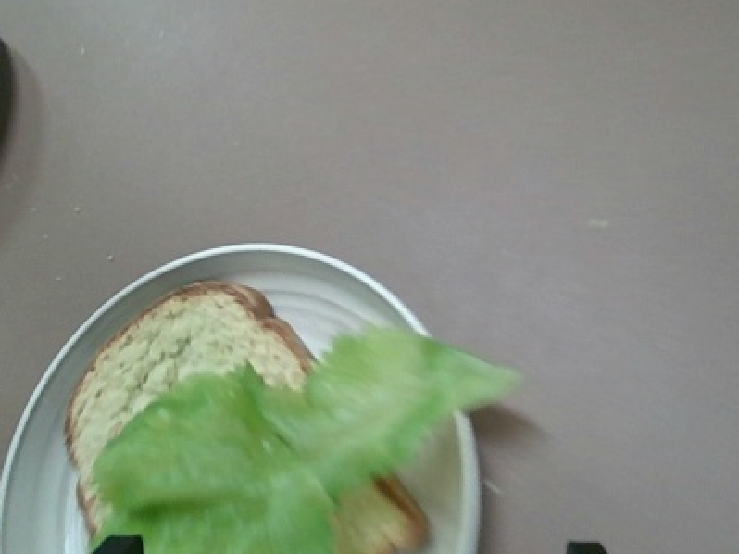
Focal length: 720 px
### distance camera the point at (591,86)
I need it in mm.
About 306 mm from the camera.

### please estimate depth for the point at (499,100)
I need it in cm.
Somewhere near 31.8 cm.

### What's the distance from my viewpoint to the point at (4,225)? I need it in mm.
About 388 mm from the camera.

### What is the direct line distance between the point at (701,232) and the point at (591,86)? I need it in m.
About 0.081 m, straight-line.

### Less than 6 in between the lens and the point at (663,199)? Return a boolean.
false

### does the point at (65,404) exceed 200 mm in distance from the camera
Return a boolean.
true

